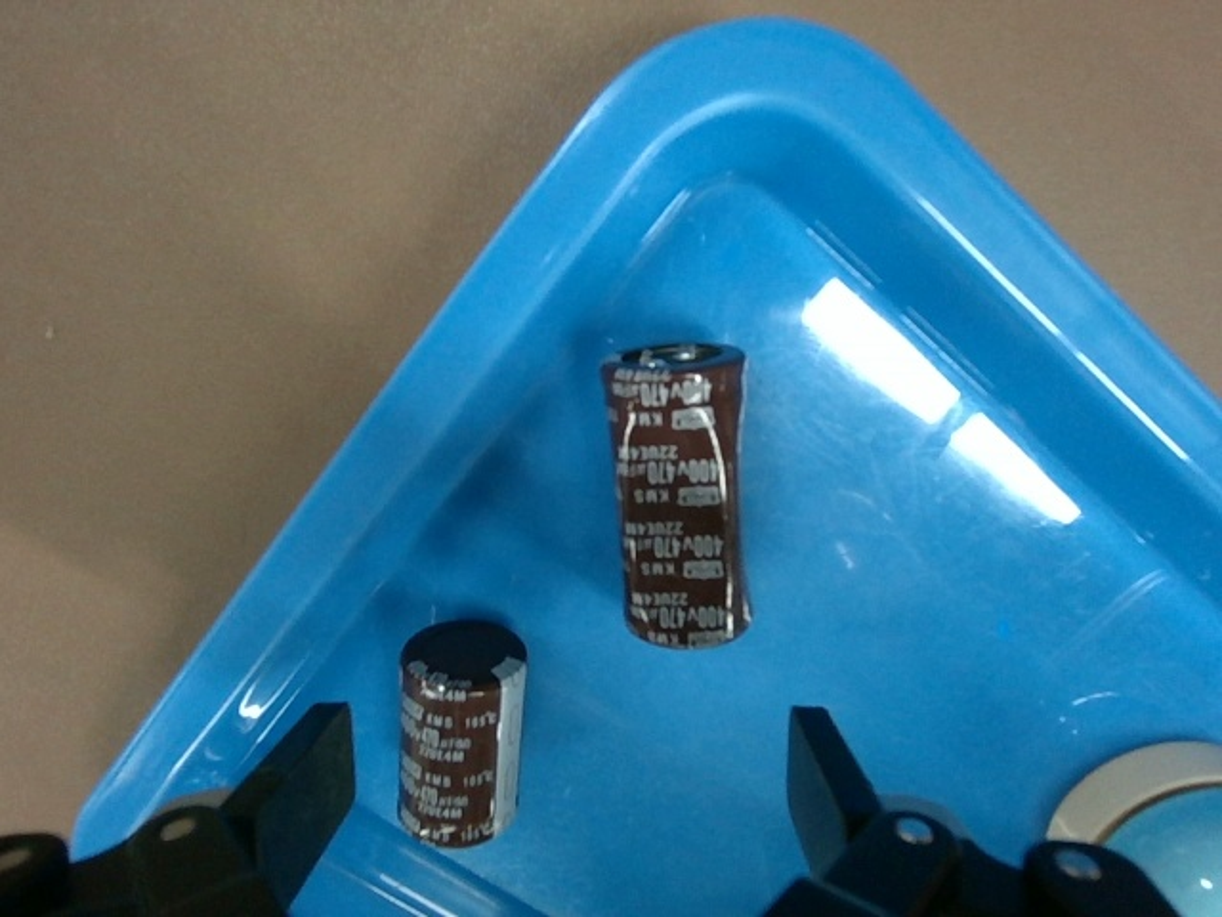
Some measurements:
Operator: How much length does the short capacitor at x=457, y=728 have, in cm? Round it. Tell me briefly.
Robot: 5 cm, roughly.
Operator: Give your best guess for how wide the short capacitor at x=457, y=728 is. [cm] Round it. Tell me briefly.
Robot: 3 cm wide.
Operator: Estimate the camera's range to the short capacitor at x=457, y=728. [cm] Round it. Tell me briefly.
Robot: Its depth is about 17 cm.
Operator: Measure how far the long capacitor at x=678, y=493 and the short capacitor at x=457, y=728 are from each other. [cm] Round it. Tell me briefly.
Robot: It comes to 7 cm.
